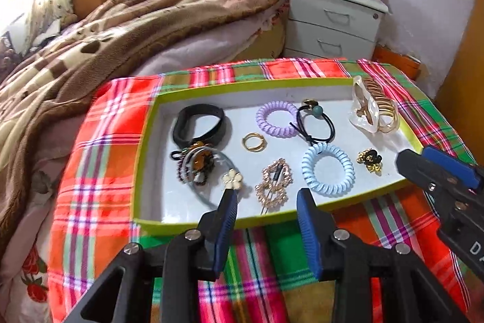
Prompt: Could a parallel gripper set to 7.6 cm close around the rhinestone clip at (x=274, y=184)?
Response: Yep

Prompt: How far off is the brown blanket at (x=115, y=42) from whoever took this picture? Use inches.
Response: 13.2 in

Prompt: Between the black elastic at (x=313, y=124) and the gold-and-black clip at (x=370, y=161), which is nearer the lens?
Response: The gold-and-black clip

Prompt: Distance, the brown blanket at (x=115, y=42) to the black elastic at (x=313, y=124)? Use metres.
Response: 0.442 m

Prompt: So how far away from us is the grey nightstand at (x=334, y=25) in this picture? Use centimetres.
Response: 71.7 cm

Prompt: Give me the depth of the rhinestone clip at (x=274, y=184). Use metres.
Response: 0.181 m

